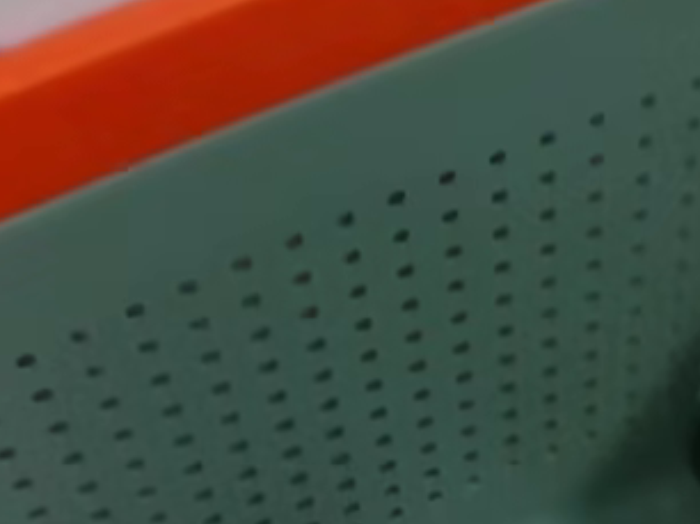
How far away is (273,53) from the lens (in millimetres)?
222

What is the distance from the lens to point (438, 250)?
0.905ft

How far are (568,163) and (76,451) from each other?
11.1 centimetres

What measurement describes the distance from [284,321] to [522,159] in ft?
0.182

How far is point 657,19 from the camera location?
0.840 feet

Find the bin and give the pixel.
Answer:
[305, 397]

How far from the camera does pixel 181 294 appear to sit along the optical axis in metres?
0.251

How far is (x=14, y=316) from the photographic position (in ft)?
0.773

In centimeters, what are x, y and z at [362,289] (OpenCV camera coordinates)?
(0.2, 0.5, 27.6)

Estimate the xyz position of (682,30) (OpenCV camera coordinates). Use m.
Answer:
(0.062, -0.043, 0.261)

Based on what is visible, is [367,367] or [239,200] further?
[367,367]

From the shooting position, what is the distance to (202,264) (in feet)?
0.811

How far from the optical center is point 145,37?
0.210 metres

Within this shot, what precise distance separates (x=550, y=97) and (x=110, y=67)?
87mm

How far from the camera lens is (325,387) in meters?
0.292

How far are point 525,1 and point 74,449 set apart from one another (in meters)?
0.120
